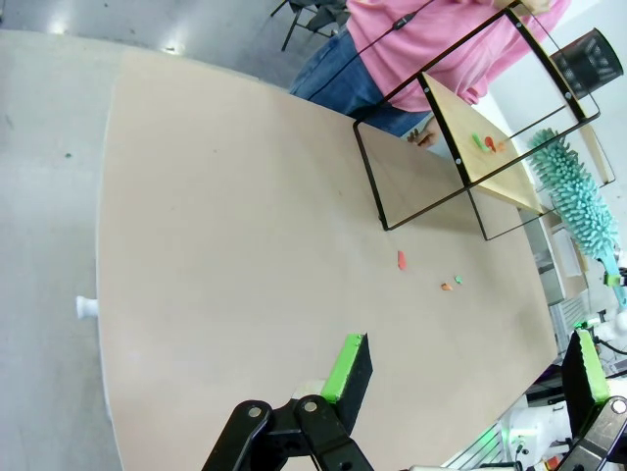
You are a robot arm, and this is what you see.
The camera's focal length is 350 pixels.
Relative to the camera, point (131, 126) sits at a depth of 36.9 centimetres.
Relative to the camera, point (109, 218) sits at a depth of 31.5 centimetres.
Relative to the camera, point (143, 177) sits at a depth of 36.6 centimetres.
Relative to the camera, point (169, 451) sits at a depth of 26.8 centimetres.
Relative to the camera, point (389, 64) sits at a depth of 69.7 centimetres.
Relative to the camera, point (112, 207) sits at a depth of 32.3 centimetres.
